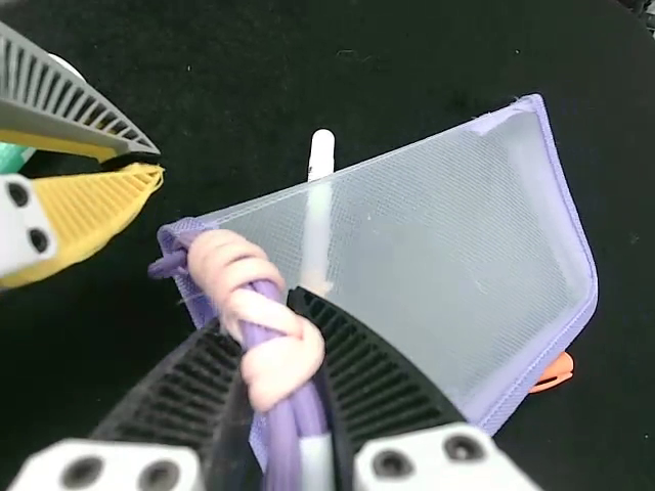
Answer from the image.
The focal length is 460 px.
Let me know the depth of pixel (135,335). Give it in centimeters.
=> 18.8
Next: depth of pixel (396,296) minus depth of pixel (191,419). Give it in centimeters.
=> 14.8
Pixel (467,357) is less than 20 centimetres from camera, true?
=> No
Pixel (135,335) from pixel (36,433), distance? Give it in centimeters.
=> 4.8
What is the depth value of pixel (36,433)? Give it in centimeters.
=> 17.0
